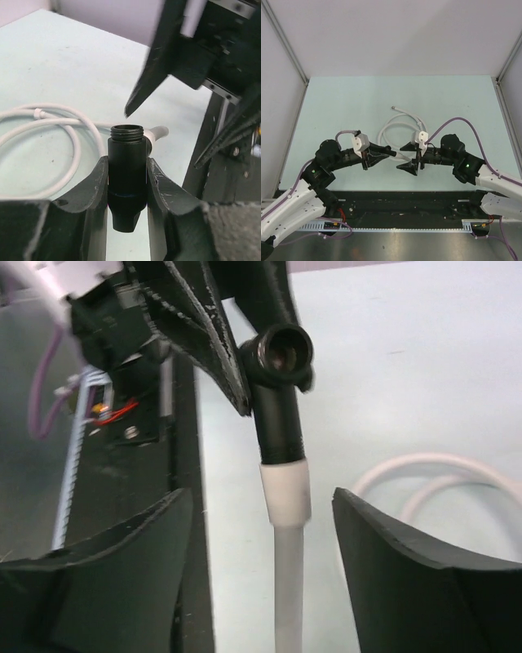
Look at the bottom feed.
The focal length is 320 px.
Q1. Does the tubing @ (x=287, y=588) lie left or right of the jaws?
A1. right

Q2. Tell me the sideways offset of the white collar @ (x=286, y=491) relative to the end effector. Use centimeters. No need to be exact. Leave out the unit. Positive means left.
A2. -1

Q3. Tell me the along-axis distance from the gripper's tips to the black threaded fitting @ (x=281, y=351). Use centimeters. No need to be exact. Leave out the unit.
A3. 3

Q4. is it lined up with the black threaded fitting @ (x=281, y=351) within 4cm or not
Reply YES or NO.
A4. NO

